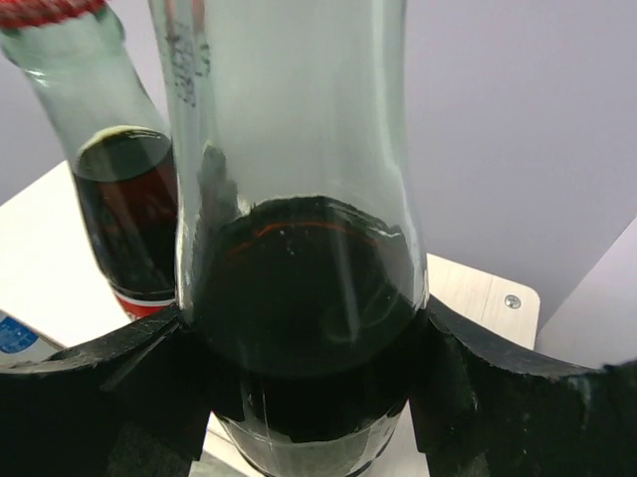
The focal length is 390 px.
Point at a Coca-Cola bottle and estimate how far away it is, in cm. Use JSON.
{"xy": [65, 42], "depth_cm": 9.1}
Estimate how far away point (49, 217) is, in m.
0.381
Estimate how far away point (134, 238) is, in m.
0.132
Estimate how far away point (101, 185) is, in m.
0.120
